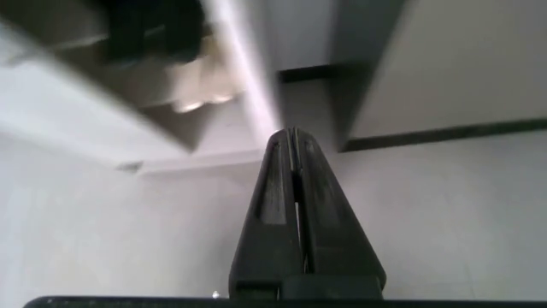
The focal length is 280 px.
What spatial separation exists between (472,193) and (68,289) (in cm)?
146.4

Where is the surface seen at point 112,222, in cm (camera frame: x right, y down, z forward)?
(-63.8, 27.1, 109.7)

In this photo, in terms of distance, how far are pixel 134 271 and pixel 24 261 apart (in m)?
0.50

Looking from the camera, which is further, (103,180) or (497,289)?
(103,180)

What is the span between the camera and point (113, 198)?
1.13 meters

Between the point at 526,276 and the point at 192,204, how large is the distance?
109.2cm

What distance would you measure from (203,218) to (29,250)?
75.4 cm

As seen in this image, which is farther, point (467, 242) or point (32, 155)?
point (32, 155)

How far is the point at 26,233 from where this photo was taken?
1155 millimetres

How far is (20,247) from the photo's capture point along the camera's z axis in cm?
113.9

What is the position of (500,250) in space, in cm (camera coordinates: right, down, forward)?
(69.4, 29.4, 85.2)

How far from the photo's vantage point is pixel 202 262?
3.266 feet

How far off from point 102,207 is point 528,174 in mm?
1547

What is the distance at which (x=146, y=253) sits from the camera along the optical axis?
3.394 ft

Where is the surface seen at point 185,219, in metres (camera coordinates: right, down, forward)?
(-0.335, 0.246, 1.054)

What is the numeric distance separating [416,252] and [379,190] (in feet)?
0.74

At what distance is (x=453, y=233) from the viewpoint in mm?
887

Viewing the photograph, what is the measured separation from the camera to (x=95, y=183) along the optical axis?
3.827 ft

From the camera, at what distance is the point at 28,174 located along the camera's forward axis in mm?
1242

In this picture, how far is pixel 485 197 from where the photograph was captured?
90.3 cm
